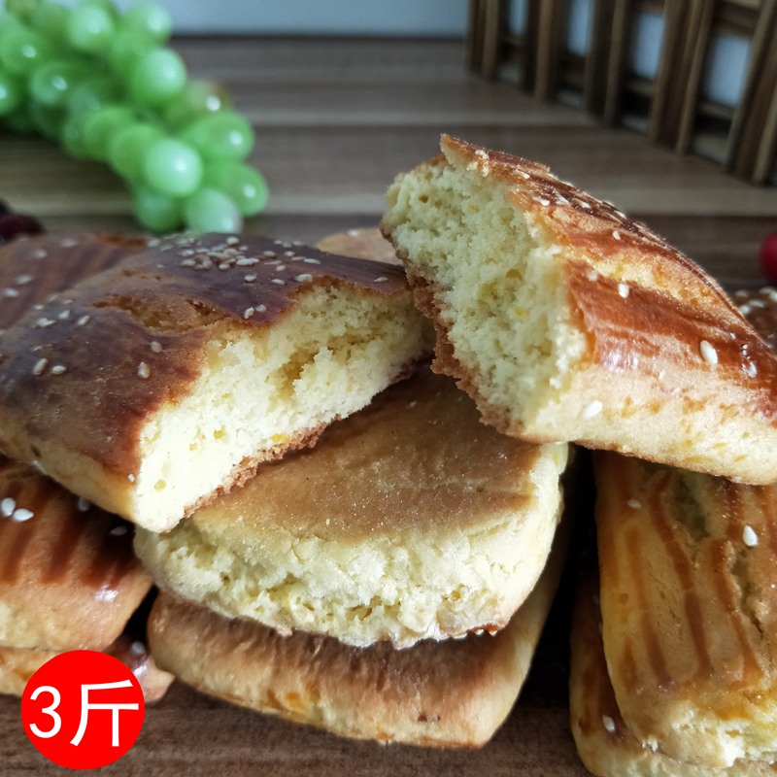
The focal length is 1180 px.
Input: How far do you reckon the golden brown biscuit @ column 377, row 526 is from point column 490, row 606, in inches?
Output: approximately 0.8 inches
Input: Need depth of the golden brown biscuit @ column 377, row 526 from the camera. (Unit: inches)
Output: approximately 7.0 inches
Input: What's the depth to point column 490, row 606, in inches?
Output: approximately 6.9 inches
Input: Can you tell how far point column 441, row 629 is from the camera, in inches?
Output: approximately 6.9 inches
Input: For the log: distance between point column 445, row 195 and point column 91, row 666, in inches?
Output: approximately 3.8 inches
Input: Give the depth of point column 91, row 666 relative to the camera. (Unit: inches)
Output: approximately 7.5 inches
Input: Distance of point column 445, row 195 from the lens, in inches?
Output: approximately 7.7 inches
